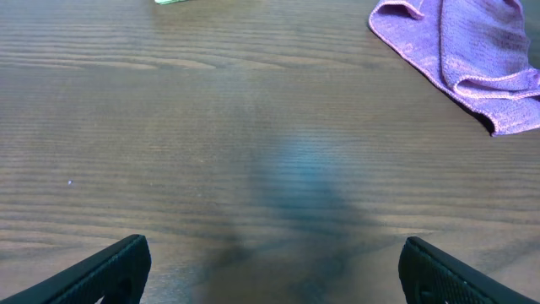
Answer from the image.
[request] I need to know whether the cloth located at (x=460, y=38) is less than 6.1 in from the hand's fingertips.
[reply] no
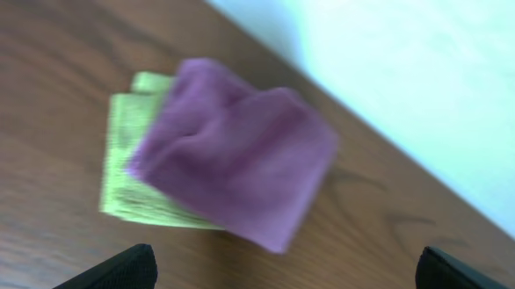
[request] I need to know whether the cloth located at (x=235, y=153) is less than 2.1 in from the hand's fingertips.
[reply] no
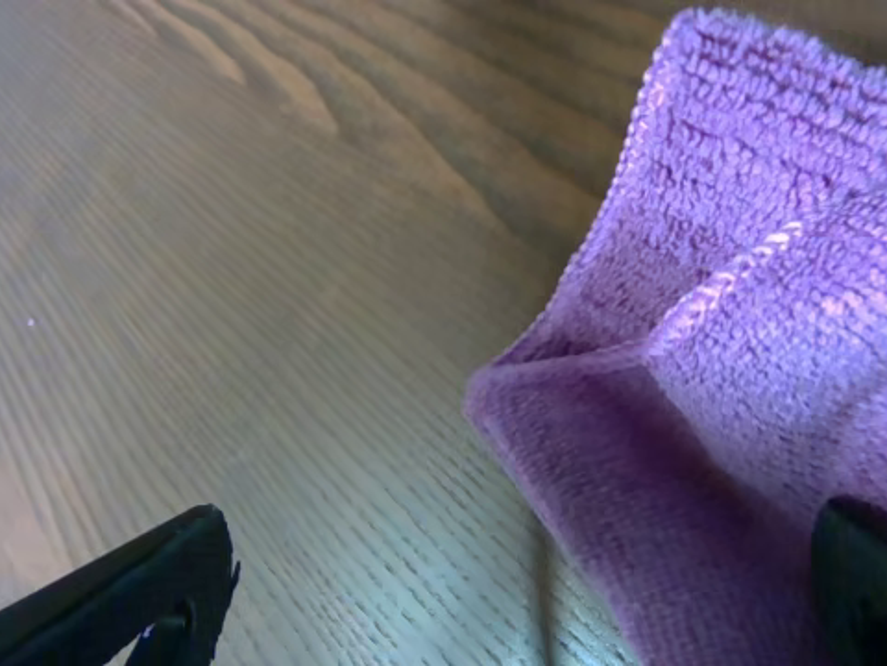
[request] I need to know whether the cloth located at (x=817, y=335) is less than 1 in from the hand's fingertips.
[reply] no
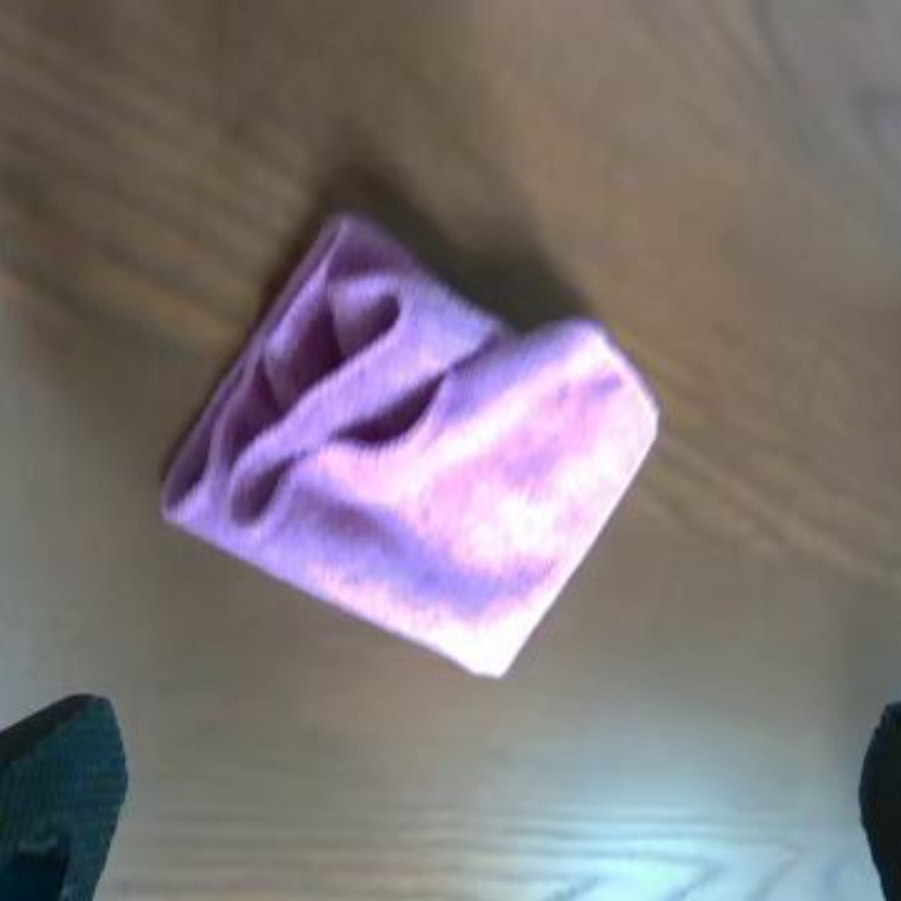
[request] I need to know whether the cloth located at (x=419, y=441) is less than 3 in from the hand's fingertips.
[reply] no
